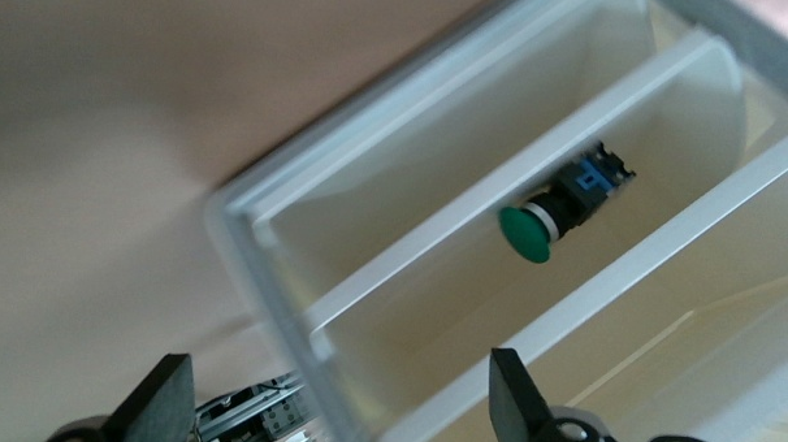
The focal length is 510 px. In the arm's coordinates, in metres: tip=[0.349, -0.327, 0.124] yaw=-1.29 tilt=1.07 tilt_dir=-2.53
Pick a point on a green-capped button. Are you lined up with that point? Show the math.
Green-capped button: at (548, 222)
Spot straight below the gripper: (191, 77)
Gap right in the image: about 0.140 m
Gap up in the image: about -0.096 m
Image right, in the arm's axes = (cos(yaw), sin(yaw)) = (cos(-1.29), sin(-1.29)) = (0.277, -0.961)
Image up, in the arm's axes = (-sin(yaw), cos(yaw)) = (0.961, 0.277)
Move = gap right * image right + gap up * image up = 0.140 * (0.277, -0.961) + (-0.096) * (0.961, 0.277) = (-0.053, -0.161) m
Goal = tip + move = (0.349, -0.327) + (-0.053, -0.161) = (0.296, -0.488) m
Distance to move = sqrt((-0.053)^2 + (-0.161)^2) = 0.169 m
Lined up (within 0.02 m)? 0.169 >= 0.02, so no
